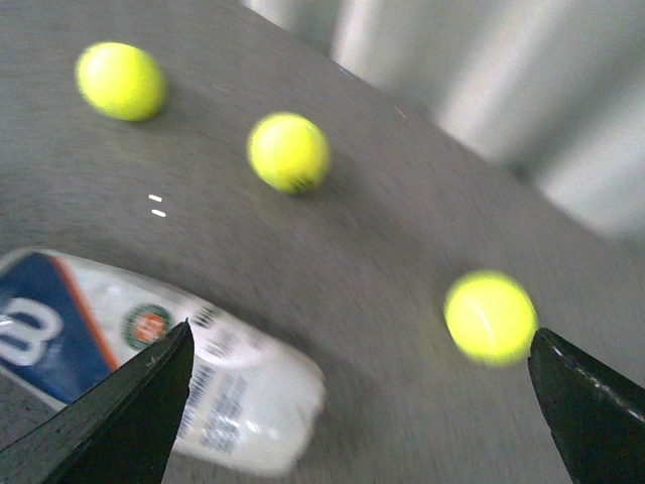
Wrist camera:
The can at (247,388) closer than 30 centimeters to the fingertips? Yes or no?
Yes.

